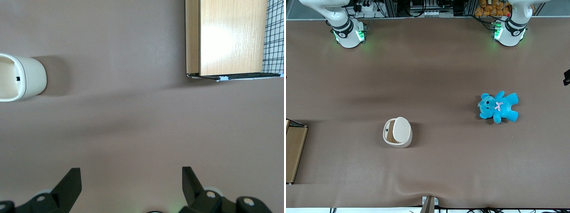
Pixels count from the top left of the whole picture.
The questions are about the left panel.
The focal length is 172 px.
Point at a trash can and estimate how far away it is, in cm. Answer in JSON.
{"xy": [26, 78], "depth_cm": 47.2}
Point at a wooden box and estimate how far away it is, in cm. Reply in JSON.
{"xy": [230, 38], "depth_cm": 41.6}
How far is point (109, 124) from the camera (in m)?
0.622
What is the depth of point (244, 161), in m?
0.646
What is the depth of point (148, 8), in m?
0.542
